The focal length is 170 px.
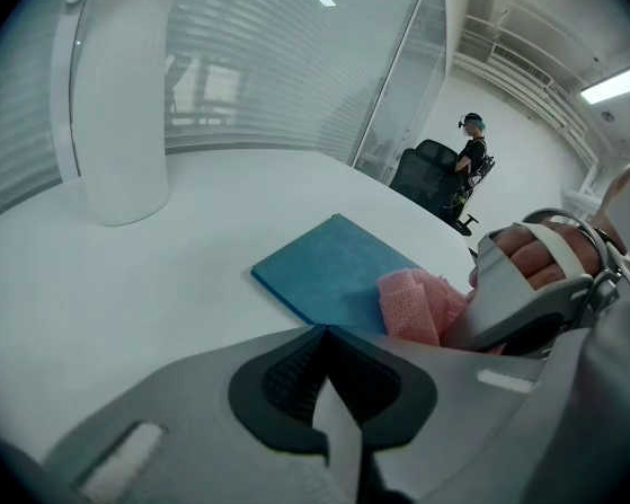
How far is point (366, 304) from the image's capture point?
14.5 cm

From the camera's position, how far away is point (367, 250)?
0.207m

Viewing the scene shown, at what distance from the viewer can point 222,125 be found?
0.329 meters

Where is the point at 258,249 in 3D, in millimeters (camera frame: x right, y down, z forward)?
(-56, -2, 165)

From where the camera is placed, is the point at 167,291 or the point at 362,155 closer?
the point at 167,291

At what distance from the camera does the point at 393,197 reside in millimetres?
463

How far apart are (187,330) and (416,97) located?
2115 mm

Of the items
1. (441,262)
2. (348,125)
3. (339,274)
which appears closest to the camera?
(339,274)

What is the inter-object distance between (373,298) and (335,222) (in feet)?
0.390

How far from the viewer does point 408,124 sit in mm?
1373

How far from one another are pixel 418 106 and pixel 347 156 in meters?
1.456

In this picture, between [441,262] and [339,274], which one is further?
[441,262]

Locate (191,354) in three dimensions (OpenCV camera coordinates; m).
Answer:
(-0.077, 0.064, 0.084)

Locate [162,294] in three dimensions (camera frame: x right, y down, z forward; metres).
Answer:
(-0.112, 0.033, 0.100)

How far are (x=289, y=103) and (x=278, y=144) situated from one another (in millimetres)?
138

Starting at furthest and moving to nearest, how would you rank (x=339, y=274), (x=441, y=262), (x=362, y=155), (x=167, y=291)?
(x=362, y=155) → (x=441, y=262) → (x=339, y=274) → (x=167, y=291)

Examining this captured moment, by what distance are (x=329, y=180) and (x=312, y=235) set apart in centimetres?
25.6

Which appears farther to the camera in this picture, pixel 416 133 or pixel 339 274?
pixel 416 133

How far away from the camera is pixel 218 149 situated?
35.1 cm

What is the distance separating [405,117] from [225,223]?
71.78 inches

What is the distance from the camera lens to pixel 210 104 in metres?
0.270

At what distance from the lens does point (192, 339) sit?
0.090 metres

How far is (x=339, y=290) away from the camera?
5.86 inches
